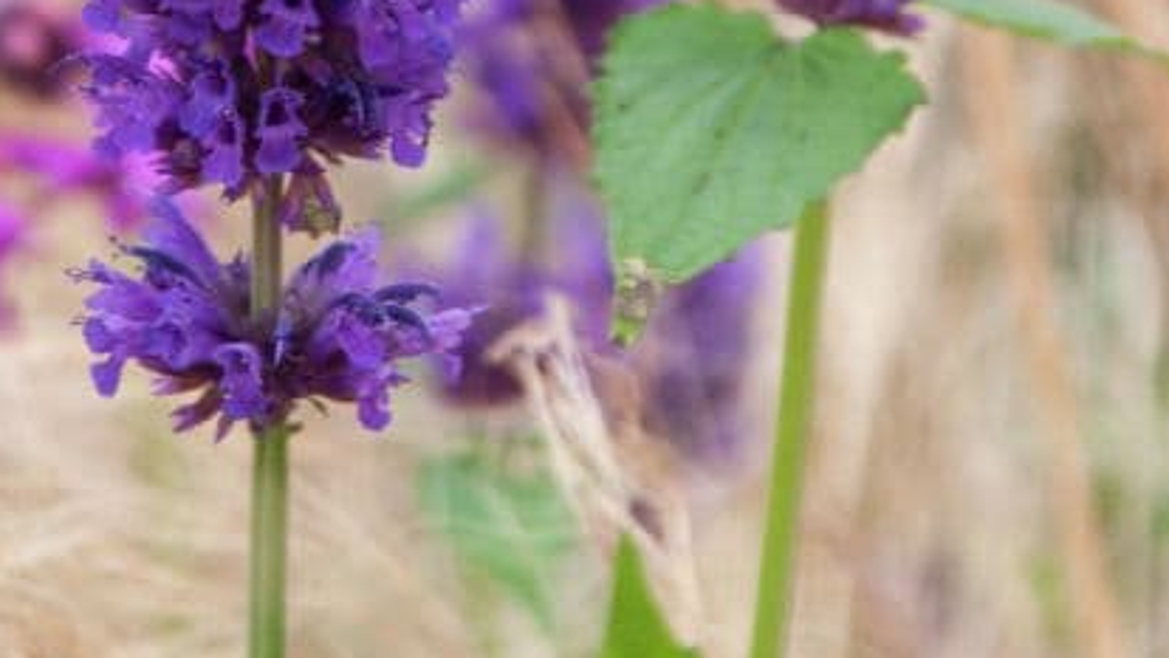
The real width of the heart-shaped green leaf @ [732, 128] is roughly 29 millimeters.
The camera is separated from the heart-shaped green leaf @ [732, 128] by 444 millimeters.
